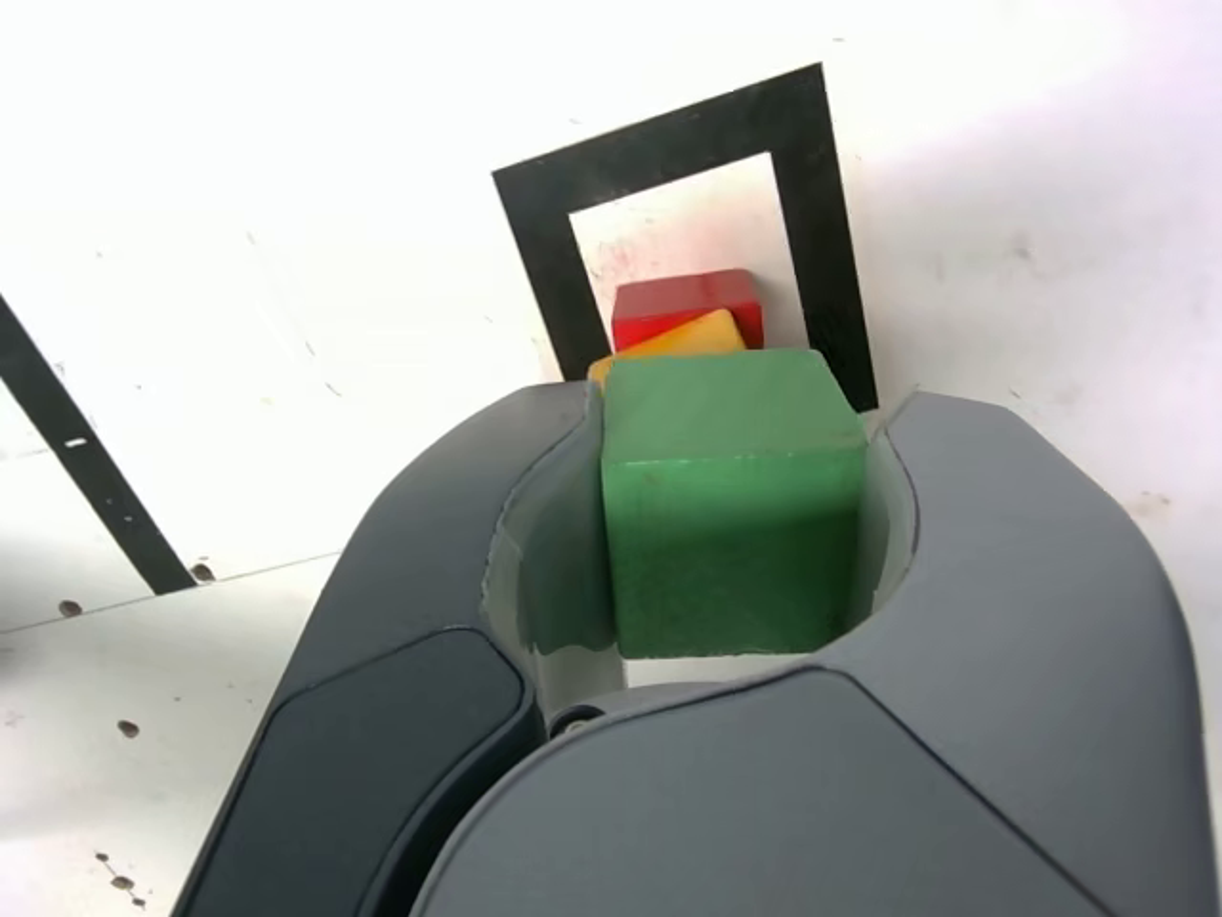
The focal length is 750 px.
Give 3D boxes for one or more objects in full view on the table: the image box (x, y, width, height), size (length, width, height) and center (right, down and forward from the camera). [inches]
1. red block: [611, 269, 153, 83], [1.5, 0.5, 1.5], [0.8, -1.8, 8.5] in

